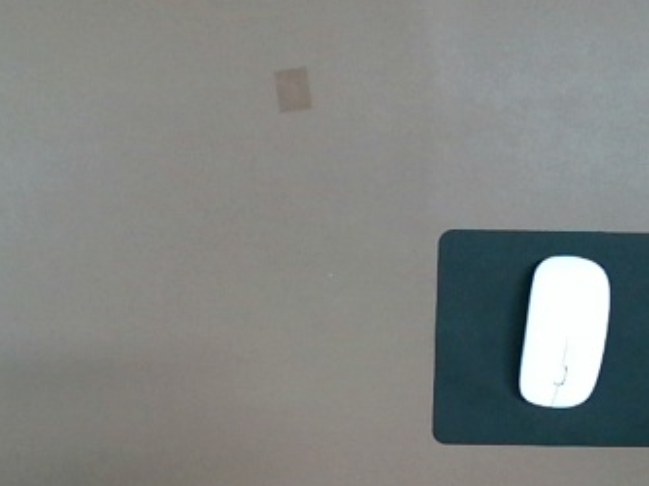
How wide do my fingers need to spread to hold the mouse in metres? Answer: 0.060 m.
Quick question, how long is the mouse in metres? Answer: 0.111 m.
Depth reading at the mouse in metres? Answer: 0.547 m.
